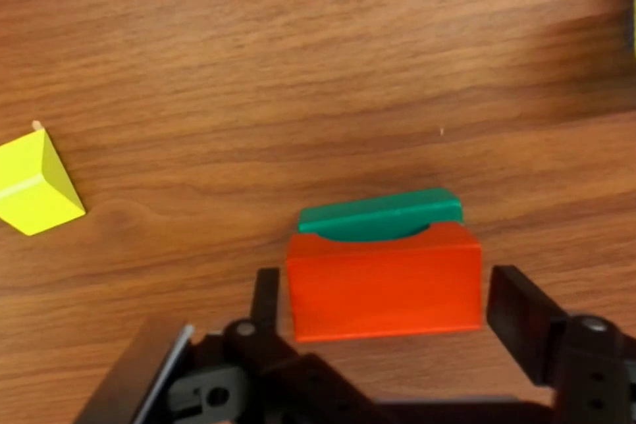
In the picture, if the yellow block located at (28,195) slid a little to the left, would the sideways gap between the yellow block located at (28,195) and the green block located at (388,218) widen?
yes
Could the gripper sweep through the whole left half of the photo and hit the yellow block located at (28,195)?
yes
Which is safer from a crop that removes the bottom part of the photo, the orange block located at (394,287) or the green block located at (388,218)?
the green block
